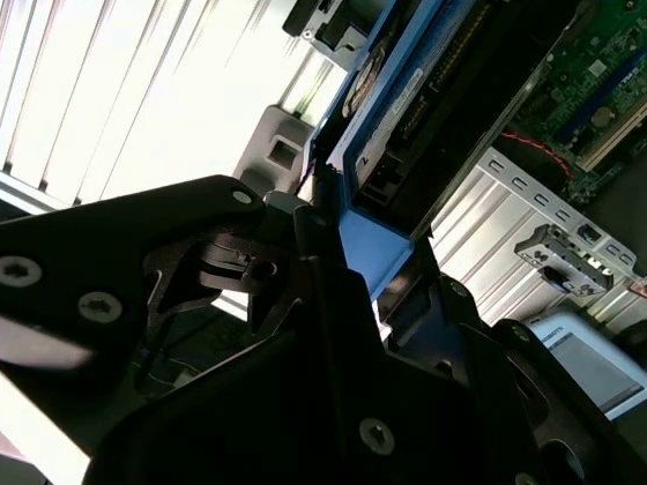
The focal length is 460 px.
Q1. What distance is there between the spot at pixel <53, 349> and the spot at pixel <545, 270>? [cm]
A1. approximately 41.2 centimeters

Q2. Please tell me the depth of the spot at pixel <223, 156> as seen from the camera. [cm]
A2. approximately 49.5 centimeters

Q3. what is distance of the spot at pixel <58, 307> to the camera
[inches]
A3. approximately 2.6 inches

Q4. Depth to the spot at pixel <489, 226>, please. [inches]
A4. approximately 20.7 inches

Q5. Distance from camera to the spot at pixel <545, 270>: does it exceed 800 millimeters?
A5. nope

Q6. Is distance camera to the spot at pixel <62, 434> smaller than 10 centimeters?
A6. yep

